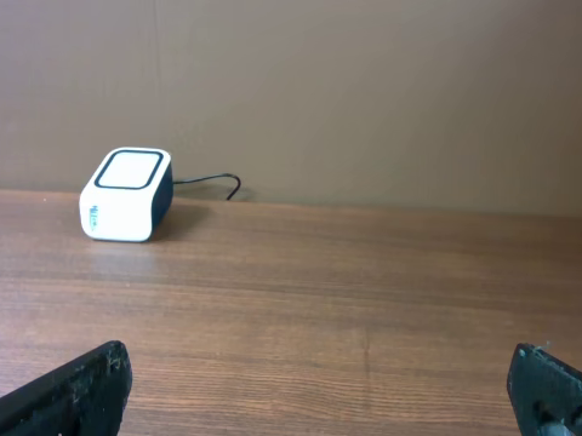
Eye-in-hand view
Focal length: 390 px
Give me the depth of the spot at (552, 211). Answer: It's 615 mm away.
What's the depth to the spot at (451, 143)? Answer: Estimated at 582 mm.
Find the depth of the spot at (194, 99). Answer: I'd estimate 585 mm.
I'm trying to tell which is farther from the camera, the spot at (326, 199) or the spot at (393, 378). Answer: The more distant is the spot at (326, 199).
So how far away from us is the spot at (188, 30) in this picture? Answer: 546 mm or so.
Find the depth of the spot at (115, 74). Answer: 579 mm.
